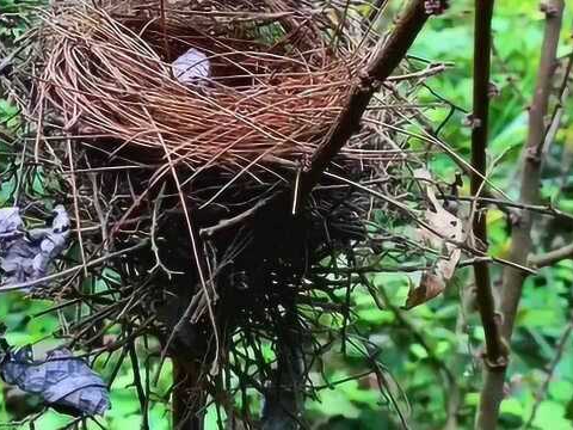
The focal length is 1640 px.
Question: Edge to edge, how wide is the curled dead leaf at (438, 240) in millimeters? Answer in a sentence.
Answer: It measures about 16 mm.

